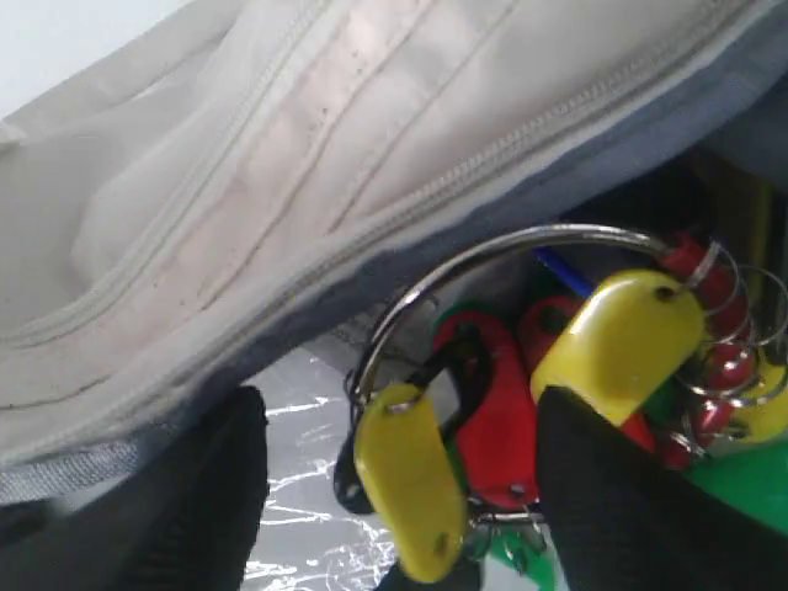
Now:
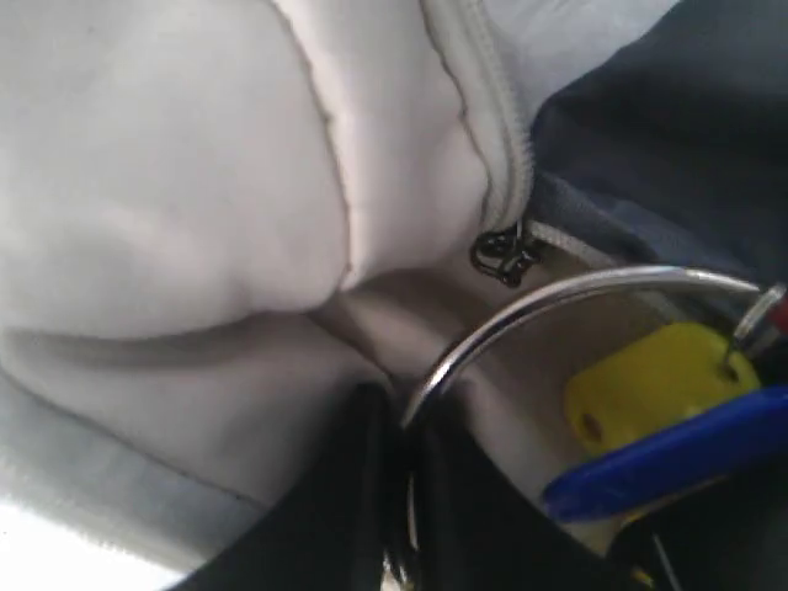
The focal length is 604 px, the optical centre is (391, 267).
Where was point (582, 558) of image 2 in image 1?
on the gripper
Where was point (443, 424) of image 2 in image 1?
on the gripper
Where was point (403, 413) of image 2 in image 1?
on the gripper
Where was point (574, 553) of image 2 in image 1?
on the gripper
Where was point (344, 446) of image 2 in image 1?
on the gripper
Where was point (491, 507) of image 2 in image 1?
on the gripper
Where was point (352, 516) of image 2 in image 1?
on the gripper
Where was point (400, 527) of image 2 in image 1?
on the gripper
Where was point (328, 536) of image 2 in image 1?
on the gripper
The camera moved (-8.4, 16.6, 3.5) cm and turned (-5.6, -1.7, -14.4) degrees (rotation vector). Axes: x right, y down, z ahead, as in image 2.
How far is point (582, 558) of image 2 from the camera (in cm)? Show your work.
In image 1: it moves with the camera, so can't triangulate
Estimated depth ≈ 6.5 cm
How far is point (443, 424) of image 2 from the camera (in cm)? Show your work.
In image 1: it moves with the camera, so can't triangulate
Estimated depth ≈ 9.8 cm
